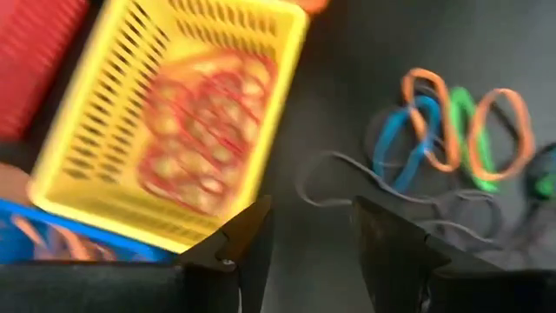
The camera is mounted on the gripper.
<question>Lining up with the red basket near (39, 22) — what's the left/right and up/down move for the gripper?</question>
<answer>left 6.9 inches, up 3.1 inches</answer>
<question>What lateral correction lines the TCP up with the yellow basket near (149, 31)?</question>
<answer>left 4.0 inches</answer>
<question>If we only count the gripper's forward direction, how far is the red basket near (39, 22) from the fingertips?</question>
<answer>about 4.5 inches</answer>
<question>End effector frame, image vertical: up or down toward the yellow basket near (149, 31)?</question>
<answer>up</answer>
